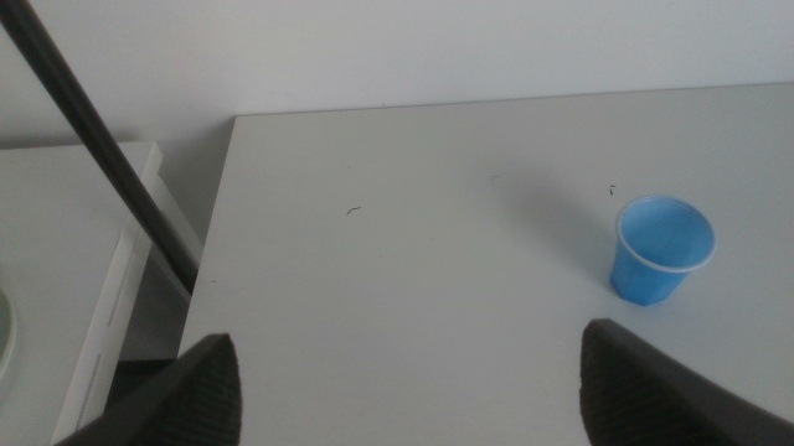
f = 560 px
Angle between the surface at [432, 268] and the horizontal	0°
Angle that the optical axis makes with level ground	52°
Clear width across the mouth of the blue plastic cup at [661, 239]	6 centimetres
